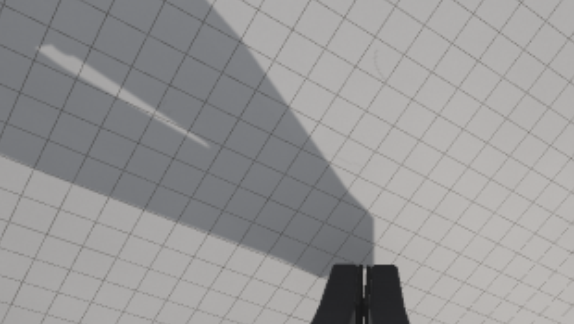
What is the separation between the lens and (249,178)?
0.501ft

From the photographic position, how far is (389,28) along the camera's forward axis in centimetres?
13.1

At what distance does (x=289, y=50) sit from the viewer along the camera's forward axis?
13.4cm

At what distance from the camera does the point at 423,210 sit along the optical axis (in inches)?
6.25

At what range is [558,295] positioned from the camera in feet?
0.59

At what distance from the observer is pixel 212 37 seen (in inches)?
5.23

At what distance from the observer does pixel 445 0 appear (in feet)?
0.42
